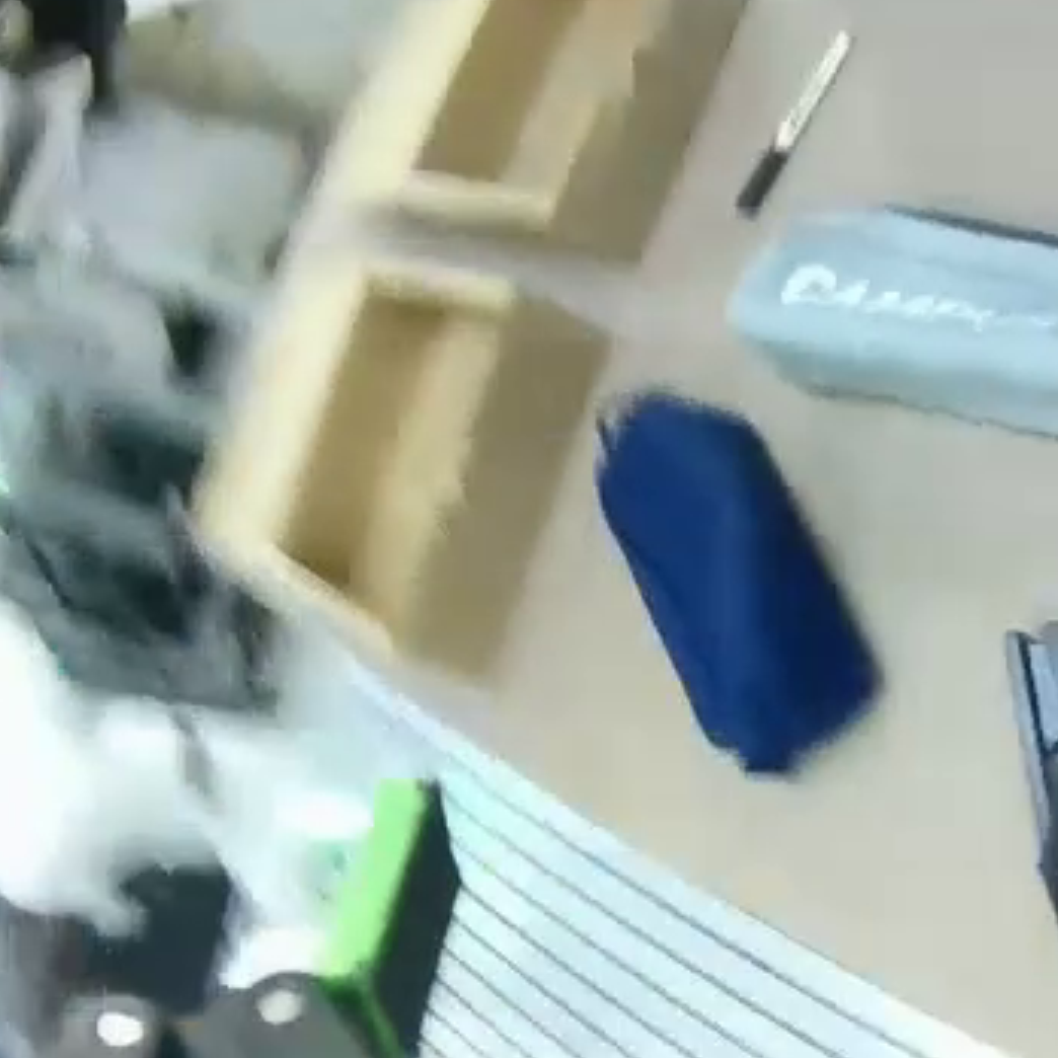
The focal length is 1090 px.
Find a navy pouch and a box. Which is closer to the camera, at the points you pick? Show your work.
Navy pouch: pixel (761, 636), depth ~ 51.5 cm
Box: pixel (530, 107), depth ~ 85.1 cm
Depths: 51.5 < 85.1
Answer: navy pouch
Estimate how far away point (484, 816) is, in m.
0.888
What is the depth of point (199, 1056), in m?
0.090
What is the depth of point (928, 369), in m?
0.499
